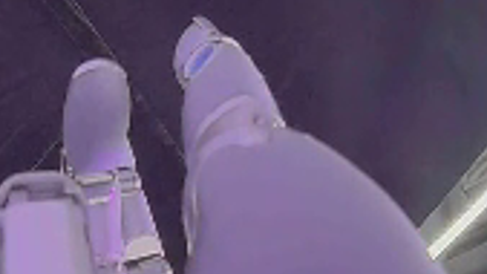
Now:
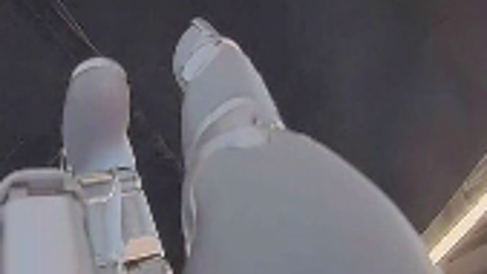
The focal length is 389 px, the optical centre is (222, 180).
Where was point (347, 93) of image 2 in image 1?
[345, 87]
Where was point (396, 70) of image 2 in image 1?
[394, 65]
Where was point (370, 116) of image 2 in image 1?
[368, 110]
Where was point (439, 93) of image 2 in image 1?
[437, 90]
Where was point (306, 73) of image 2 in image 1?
[306, 65]
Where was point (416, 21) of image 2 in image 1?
[415, 18]
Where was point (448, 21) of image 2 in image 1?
[447, 19]
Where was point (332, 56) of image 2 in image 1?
[332, 49]
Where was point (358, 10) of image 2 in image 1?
[358, 4]
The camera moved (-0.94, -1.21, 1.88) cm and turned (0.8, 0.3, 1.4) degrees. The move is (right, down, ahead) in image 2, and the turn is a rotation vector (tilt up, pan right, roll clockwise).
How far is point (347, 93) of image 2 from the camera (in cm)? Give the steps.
Same point in image 1: (345, 87)
Lens distortion: too large to triangulate
Depth by eye ≈ 110.4 cm
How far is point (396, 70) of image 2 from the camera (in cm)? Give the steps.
Same point in image 1: (394, 65)
Lens distortion: too large to triangulate
Depth by eye ≈ 108.7 cm
